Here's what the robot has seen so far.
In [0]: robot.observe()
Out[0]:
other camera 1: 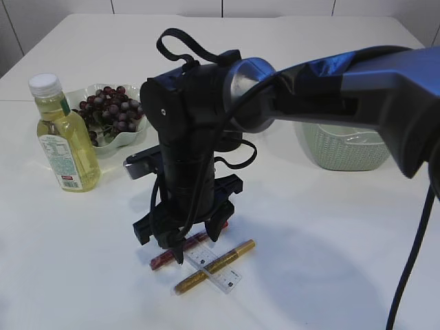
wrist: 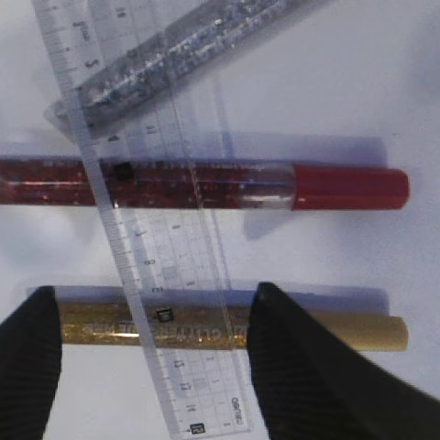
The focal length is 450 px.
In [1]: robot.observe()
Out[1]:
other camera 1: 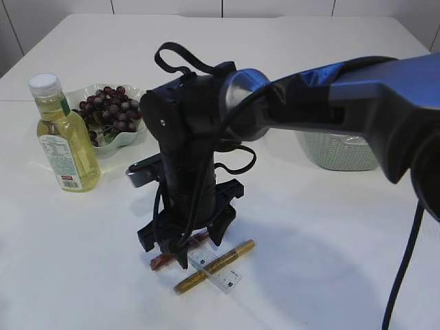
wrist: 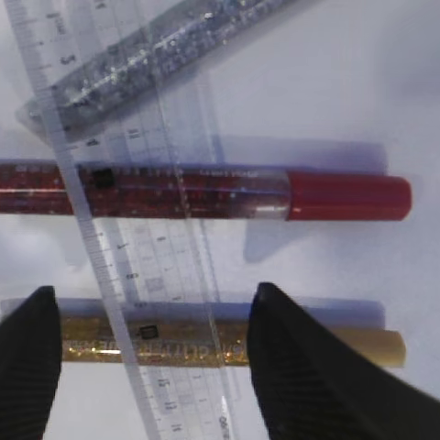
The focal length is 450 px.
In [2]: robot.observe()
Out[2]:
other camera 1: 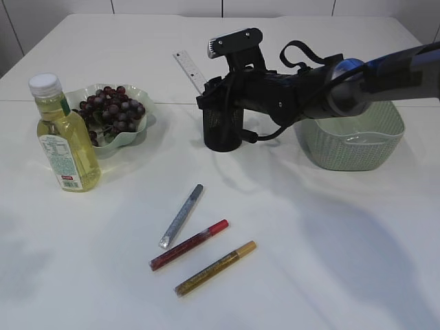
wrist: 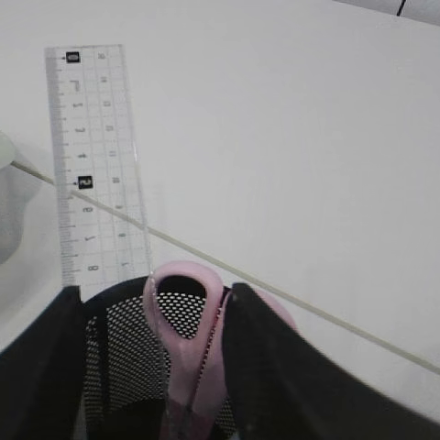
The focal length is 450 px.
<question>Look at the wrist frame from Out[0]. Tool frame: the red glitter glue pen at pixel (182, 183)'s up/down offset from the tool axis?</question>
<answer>Move 0.9 inches up.</answer>
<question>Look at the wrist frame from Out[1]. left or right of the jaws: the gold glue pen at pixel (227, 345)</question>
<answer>Confirmed: right.</answer>
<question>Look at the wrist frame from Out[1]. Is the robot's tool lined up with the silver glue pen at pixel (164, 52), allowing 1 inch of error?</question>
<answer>No.</answer>
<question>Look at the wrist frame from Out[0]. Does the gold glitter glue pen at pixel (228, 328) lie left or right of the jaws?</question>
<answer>right</answer>
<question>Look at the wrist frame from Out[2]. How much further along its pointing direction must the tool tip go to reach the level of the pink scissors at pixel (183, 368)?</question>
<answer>0.7 inches in the pointing direction.</answer>
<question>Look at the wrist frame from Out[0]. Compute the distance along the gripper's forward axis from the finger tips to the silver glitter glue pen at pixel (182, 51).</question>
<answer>Approx. 1.0 inches.</answer>
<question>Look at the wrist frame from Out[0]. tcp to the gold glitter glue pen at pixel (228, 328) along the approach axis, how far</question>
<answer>Around 0.8 inches to go.</answer>
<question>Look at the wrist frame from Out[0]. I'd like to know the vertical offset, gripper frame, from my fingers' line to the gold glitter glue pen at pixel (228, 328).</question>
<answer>Roughly 1.1 inches down.</answer>
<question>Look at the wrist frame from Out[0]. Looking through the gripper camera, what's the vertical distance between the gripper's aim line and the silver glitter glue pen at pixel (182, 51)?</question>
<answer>2.4 inches up relative to the gripper axis.</answer>
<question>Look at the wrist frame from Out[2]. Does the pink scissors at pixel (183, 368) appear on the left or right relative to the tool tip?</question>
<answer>Right, as far as I can tell.</answer>
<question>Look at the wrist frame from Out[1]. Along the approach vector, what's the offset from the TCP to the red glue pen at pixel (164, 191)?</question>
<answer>Looks like 0.5 inches.</answer>
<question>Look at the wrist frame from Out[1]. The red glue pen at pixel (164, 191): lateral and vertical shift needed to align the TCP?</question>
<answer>0.1 inches to the right and 1.0 inches up should do it.</answer>
